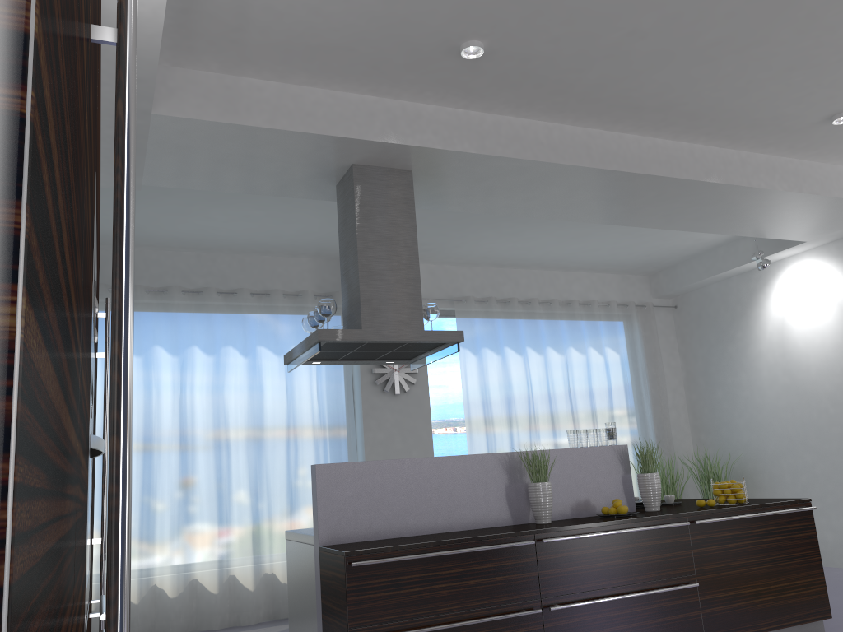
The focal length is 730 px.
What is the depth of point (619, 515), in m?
4.593
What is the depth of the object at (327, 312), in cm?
460.2
